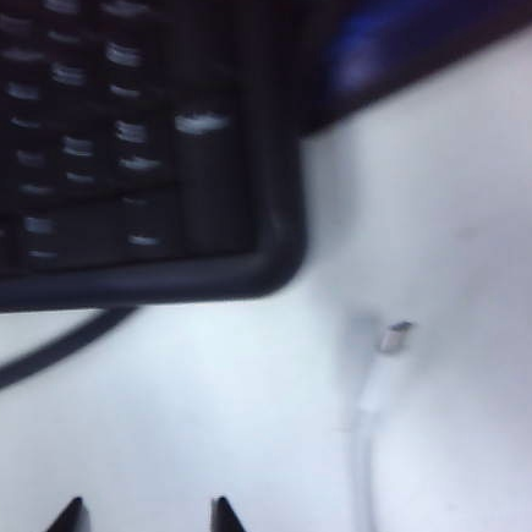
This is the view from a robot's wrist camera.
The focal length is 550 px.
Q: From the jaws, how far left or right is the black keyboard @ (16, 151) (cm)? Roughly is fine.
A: Around 5 cm to the left.
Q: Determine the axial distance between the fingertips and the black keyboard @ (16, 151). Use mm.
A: Roughly 103 mm ahead of the tips.
